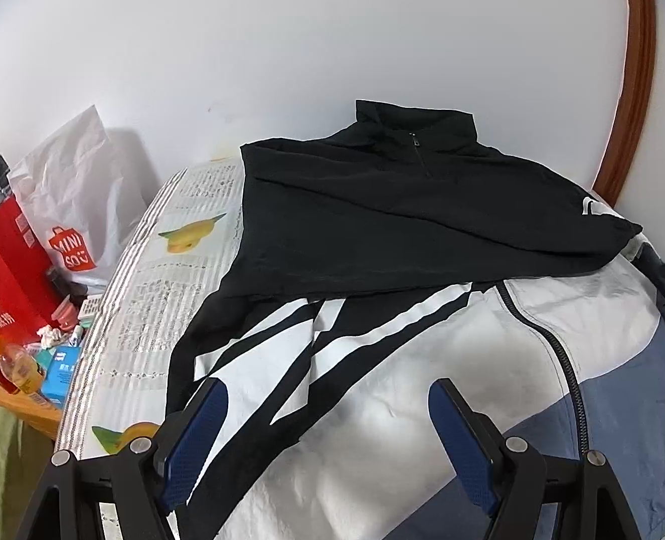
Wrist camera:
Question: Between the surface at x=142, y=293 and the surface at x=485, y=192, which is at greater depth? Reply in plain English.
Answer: When the surface at x=142, y=293 and the surface at x=485, y=192 are compared by camera distance, the farther is the surface at x=485, y=192.

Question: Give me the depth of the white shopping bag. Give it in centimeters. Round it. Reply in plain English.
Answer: From the viewpoint of this photo, the white shopping bag is 35 centimeters away.

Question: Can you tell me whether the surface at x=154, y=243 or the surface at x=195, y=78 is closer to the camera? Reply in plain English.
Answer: Of the two, the surface at x=154, y=243 and the surface at x=195, y=78, the one nearest the camera is the surface at x=154, y=243.

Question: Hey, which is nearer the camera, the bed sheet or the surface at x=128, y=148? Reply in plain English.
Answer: When the bed sheet and the surface at x=128, y=148 are compared by distance to the camera, the closer is the bed sheet.

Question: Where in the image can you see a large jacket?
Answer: x=383, y=213

